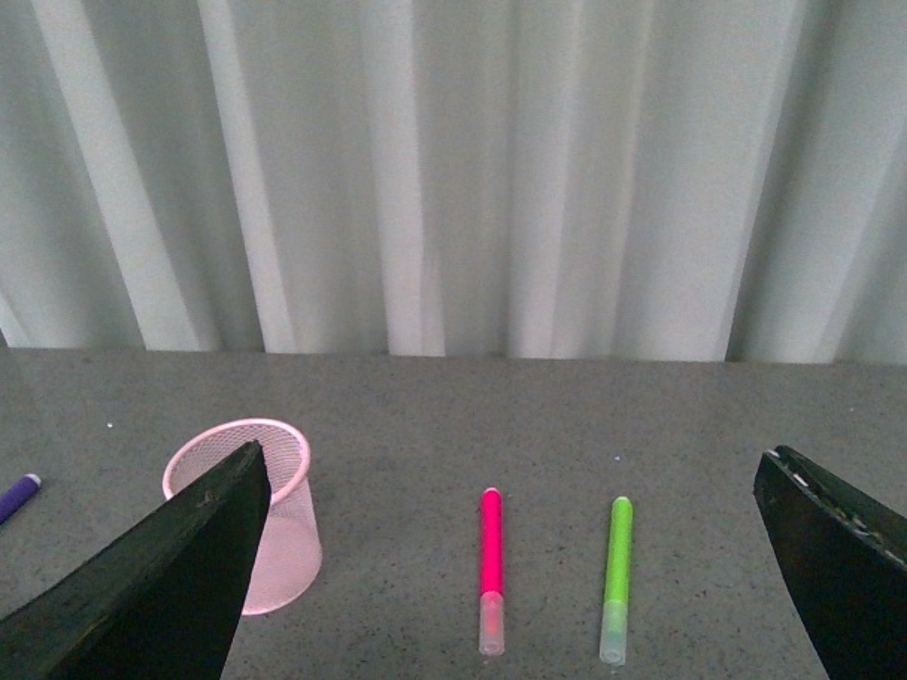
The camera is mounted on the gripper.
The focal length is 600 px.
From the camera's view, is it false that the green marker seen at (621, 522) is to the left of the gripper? Yes
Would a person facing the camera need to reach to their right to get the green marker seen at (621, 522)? No
